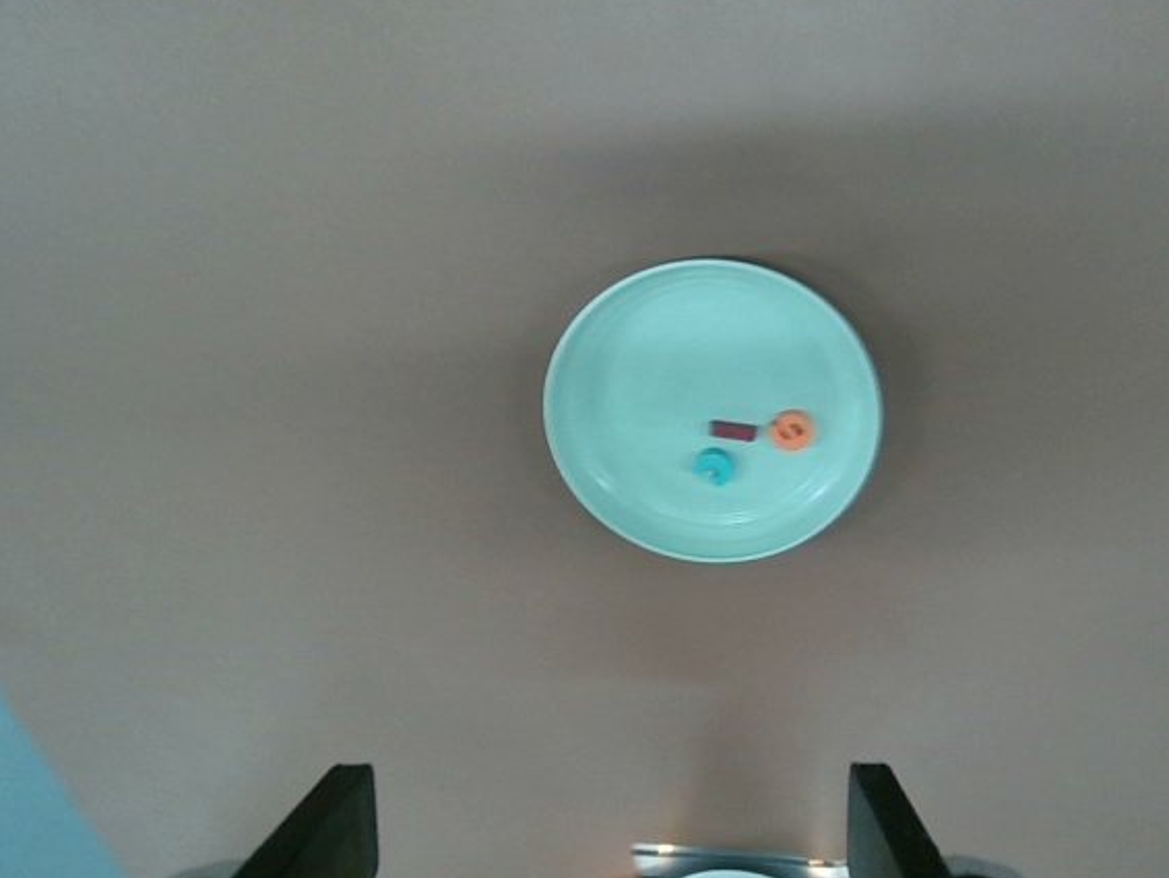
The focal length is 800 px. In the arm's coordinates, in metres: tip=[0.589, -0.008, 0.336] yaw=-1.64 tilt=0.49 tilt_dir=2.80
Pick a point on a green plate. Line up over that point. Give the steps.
Green plate: at (641, 368)
Going straight down, the gripper lands at: (727, 277)
Error right in the picture ≈ -0.052 m
Error up in the picture ≈ -0.060 m
Picture right, in the arm's axes = (cos(yaw), sin(yaw)) = (cos(-1.64), sin(-1.64)) = (-0.069, -0.998)
Picture up, in the arm's axes = (-sin(yaw), cos(yaw)) = (0.998, -0.069)
Move = error right * picture right + error up * picture up = -0.052 * (-0.069, -0.998) + (-0.060) * (0.998, -0.069) = (-0.056, 0.056) m
Goal = tip + move = (0.589, -0.008) + (-0.056, 0.056) = (0.533, 0.048) m
Distance to move = sqrt((-0.056)^2 + 0.056^2) = 0.079 m
Lined up before moving (within 0.02 m)? 0.079 >= 0.02, so no
